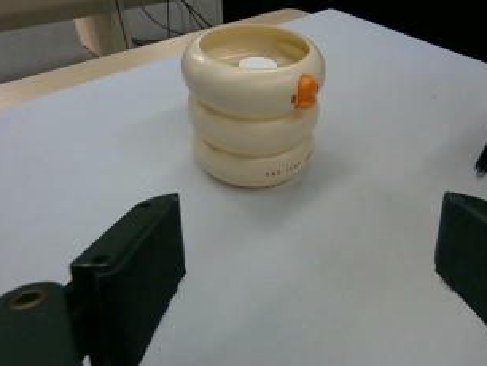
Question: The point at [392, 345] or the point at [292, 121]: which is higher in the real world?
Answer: point at [292, 121]

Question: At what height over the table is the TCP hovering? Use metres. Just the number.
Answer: 0.113

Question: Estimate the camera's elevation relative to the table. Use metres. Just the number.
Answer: 0.194

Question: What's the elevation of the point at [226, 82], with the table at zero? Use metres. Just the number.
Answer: 0.091

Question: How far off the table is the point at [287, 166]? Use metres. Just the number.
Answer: 0.024

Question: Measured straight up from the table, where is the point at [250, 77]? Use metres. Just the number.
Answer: 0.095

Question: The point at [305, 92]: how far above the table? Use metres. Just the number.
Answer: 0.086

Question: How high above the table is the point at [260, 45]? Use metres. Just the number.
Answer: 0.084

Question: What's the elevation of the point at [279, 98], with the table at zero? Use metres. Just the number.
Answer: 0.084

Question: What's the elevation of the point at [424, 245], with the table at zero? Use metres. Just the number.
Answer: 0.000

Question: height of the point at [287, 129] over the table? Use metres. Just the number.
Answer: 0.058

